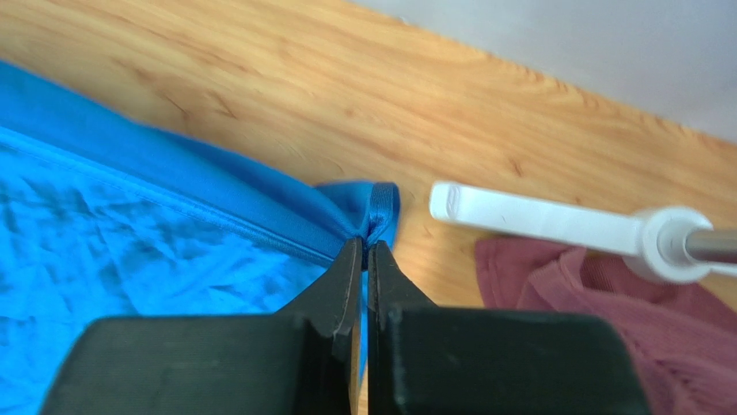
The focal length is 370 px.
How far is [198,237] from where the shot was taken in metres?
0.298

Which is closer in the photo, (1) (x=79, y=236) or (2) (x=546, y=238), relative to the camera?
(2) (x=546, y=238)

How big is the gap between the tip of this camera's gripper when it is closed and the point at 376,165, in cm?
17.1

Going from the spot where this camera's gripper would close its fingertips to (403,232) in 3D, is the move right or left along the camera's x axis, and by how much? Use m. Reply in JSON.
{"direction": "right", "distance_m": 0.033}

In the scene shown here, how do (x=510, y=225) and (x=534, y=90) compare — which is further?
(x=534, y=90)

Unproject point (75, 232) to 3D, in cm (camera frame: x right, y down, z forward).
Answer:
(-24.0, 2.2, 30.6)

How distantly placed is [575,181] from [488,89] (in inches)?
4.18

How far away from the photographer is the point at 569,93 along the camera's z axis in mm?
317

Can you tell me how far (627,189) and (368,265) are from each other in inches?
11.41

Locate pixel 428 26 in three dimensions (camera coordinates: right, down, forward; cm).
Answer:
(5.6, -15.7, 32.2)

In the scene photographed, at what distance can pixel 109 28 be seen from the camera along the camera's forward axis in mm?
335

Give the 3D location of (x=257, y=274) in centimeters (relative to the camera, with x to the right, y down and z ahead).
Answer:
(-8.4, 5.4, 29.4)

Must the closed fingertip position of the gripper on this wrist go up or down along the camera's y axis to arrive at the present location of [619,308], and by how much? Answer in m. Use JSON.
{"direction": "down", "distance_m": 0.058}

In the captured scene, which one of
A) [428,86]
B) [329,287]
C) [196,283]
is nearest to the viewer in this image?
[329,287]

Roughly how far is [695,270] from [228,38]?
41.8 centimetres

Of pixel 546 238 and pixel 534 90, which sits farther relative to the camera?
pixel 534 90

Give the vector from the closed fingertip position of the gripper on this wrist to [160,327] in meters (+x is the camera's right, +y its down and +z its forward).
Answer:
(-0.018, -0.006, -0.116)

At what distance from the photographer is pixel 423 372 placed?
0.102 ft

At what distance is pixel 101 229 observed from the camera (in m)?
0.305

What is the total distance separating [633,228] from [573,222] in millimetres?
45

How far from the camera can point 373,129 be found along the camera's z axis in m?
0.316

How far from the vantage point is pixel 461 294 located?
0.297 metres

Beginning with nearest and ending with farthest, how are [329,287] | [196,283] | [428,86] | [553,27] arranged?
1. [329,287]
2. [553,27]
3. [196,283]
4. [428,86]

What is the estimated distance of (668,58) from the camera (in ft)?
0.834

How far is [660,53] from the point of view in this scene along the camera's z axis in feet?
0.833

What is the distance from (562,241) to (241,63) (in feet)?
0.999

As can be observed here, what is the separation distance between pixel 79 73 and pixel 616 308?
1.591ft
